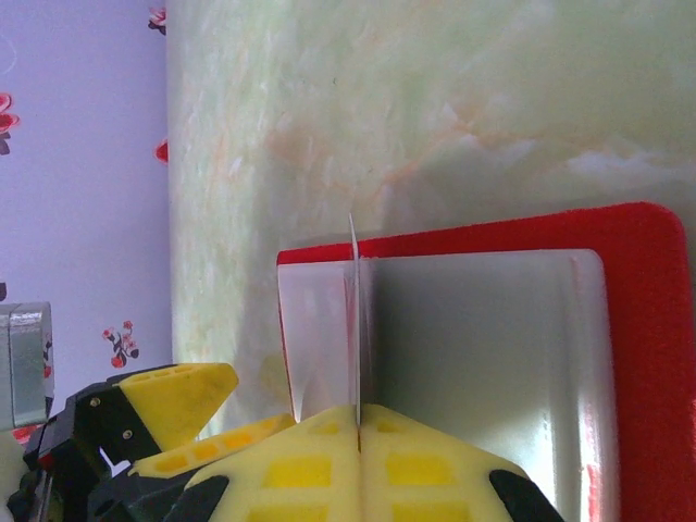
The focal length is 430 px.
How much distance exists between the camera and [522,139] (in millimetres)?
90

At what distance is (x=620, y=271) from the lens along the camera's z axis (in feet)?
0.229

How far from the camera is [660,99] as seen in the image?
2.66 inches

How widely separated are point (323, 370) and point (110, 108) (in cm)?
56.6

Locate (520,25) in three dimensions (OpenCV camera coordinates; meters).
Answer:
(0.036, -0.050, 0.089)

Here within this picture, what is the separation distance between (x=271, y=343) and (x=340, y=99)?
5.17 inches

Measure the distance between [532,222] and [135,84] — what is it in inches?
24.75

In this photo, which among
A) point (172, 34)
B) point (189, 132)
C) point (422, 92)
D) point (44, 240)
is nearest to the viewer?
point (422, 92)

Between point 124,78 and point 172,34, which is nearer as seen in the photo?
point 172,34

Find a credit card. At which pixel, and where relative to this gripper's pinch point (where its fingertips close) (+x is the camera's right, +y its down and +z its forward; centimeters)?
(353, 294), offset (-0.1, -2.6, 3.8)

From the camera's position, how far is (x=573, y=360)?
0.073 m

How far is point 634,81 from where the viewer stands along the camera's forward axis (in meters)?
0.071

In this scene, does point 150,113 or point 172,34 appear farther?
point 150,113

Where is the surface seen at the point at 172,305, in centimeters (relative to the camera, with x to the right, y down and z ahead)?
(-22.7, 5.5, 53.7)

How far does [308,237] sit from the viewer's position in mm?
182

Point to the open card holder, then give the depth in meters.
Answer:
[642,326], 0.067 meters

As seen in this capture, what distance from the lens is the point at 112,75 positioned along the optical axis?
55.3 cm

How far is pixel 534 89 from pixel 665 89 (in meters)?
0.025

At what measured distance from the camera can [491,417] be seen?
0.090 meters
